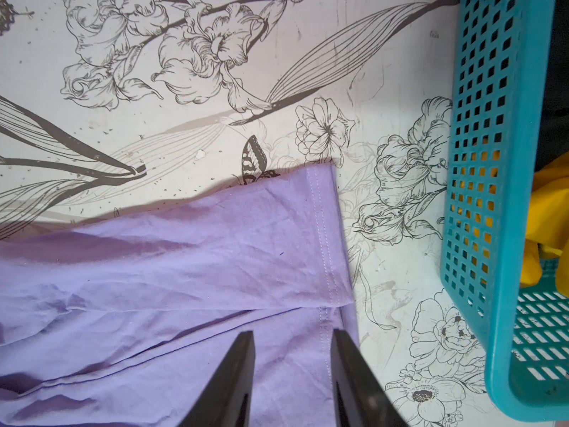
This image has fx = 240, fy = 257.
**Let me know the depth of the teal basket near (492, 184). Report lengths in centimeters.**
15.6 centimeters

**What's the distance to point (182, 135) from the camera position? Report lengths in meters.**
0.219 meters

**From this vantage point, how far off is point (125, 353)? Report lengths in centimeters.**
25.3 centimeters

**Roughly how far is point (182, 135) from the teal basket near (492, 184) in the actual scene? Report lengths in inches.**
9.7 inches

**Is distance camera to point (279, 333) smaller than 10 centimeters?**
no

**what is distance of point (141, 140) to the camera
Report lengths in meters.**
0.220 meters

